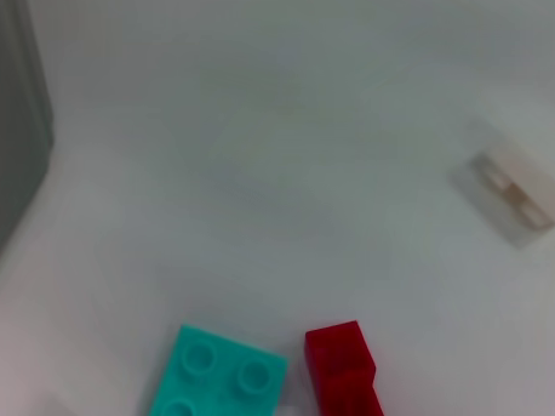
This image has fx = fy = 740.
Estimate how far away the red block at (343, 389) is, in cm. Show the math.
Physical size ~ 1.6 cm
Edge pixels: (317, 396), (373, 382)
Apparent size = sqrt((373 - 317)**2 + (396 - 382)**2) = 58 px
Distance = focal length * physical size / apparent size = 740 * 1.6 / 58 = 20.4 cm
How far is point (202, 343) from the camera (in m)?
0.201
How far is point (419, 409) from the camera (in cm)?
21.0
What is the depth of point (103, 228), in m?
0.224
